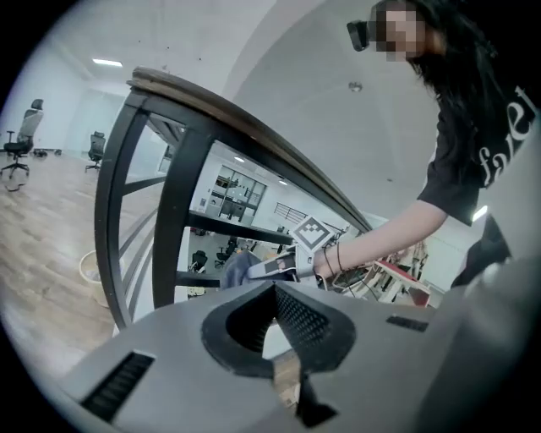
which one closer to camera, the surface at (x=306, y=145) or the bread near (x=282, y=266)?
No bread in view, so I can't say.
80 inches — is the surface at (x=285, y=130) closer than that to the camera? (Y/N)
N.
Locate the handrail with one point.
(x=237, y=115)
